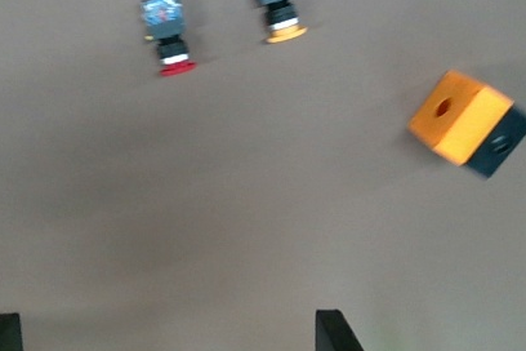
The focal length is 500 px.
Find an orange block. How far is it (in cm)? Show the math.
Pixel: (463, 107)
Edges: (433, 150), (482, 84)
Size in pixels = sqrt((482 - 433)^2 + (150 - 84)^2) = 82 px
Actual size ≈ 7.4 cm
Distance = focal length * actual size / size in pixels = 500 * 7.4 / 82 = 45.1 cm
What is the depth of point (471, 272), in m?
0.598
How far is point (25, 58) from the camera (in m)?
0.525
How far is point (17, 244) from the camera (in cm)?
60.1
